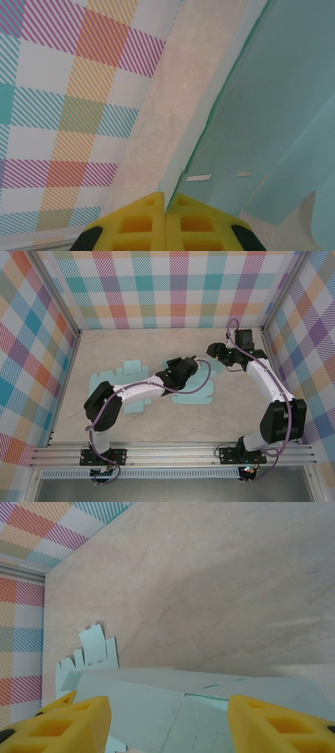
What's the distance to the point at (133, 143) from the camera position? approx. 50.6 cm
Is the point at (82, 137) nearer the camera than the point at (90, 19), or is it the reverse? the point at (90, 19)
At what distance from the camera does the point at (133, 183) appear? approx. 48.0 cm
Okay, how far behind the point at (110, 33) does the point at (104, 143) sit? approx. 12.7 cm
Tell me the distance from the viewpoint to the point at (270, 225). approx. 21.6 cm
